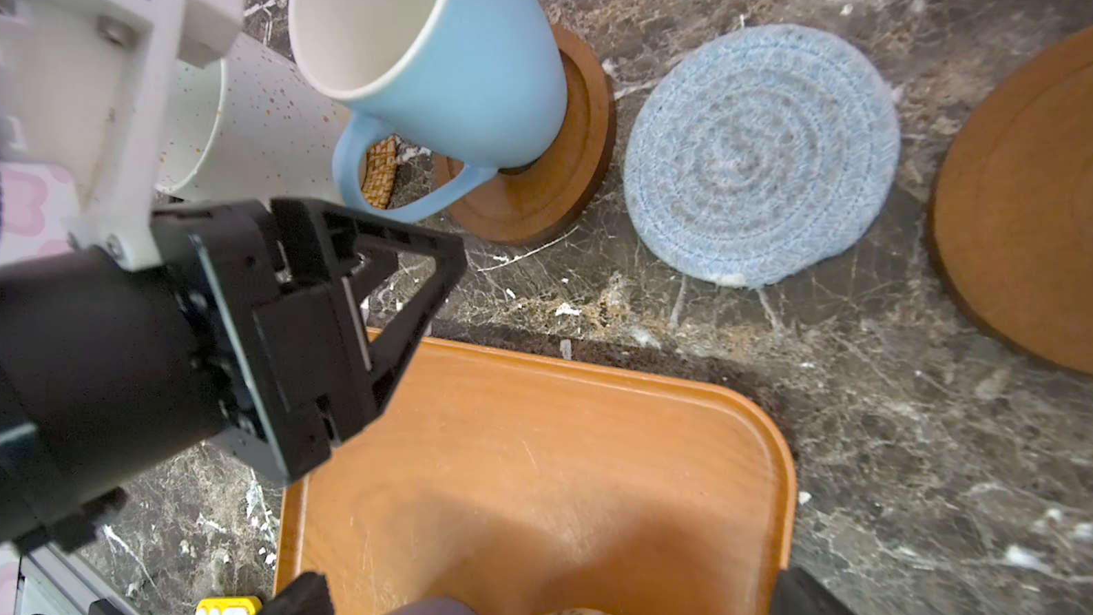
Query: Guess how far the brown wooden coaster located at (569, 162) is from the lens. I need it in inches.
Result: ~9.3 in
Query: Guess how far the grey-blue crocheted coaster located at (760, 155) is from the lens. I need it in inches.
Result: ~7.8 in
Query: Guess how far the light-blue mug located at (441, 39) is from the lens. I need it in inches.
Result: ~5.9 in
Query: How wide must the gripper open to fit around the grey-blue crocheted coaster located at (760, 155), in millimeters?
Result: ~110 mm
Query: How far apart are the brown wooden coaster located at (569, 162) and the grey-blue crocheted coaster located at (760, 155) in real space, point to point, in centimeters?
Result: ~8.8 cm
